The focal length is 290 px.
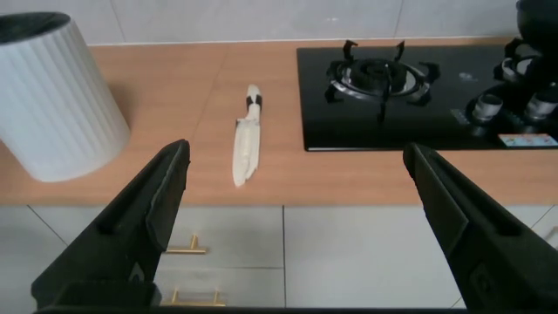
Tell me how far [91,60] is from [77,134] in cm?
11.0

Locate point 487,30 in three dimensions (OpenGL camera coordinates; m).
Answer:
(0.602, 0.363, -0.807)

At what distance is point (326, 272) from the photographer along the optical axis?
591 mm

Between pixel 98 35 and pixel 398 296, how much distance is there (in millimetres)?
1090

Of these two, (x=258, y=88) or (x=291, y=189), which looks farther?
(x=258, y=88)

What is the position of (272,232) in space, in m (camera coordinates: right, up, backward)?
(-0.010, -0.125, -0.471)

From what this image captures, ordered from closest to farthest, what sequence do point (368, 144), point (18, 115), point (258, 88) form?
point (18, 115), point (368, 144), point (258, 88)

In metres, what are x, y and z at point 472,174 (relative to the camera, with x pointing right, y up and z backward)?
(0.290, -0.027, -0.422)

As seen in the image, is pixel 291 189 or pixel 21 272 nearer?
pixel 291 189

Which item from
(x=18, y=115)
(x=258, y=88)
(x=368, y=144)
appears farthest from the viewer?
(x=258, y=88)

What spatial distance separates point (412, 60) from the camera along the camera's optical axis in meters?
0.675

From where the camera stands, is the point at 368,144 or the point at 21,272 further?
the point at 21,272

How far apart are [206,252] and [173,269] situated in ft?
0.423

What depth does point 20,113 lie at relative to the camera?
1.144ft

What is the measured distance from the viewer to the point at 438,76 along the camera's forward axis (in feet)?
2.053

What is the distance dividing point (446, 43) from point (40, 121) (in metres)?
0.924

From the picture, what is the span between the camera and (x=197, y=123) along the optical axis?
517 mm

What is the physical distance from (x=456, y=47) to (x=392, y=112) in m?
0.391

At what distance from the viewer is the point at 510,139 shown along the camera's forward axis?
1.568 ft

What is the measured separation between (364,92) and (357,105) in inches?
1.80

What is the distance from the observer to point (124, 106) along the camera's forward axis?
564mm

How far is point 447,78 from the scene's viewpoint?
2.036 ft

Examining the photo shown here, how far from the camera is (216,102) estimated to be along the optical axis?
0.567 m
